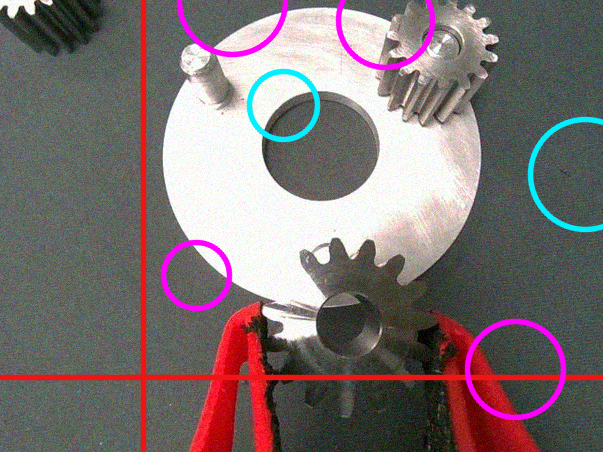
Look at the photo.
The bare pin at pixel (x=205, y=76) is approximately 1.3 cm in width.
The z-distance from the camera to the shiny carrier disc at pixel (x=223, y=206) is 15.1 cm.
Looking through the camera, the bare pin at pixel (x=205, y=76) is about 13.6 cm away.
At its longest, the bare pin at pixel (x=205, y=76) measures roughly 2.7 cm.
